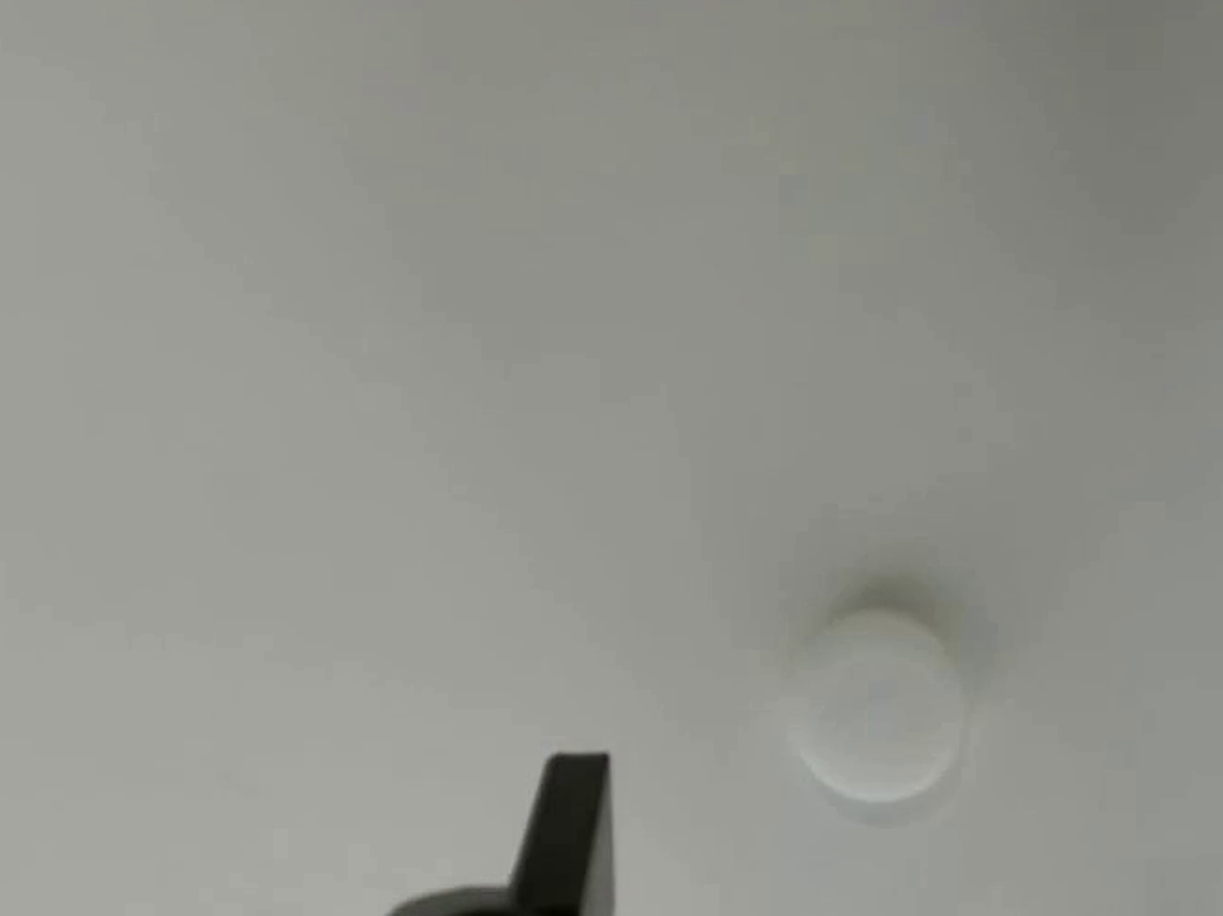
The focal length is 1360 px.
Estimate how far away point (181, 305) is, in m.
0.208
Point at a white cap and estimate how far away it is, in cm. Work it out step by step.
Location: (880, 706)
Opposite edges: (869, 803), (887, 608)
Size in the image = √((887 − 869)² + (803 − 608)²) = 196 px
Real size ≈ 3.2 cm
Distance = focal length × real size ÷ size in the image = 1360 × 3.2 ÷ 196 = 22.2 cm
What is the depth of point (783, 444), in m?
0.204
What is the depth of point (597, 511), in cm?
21.0
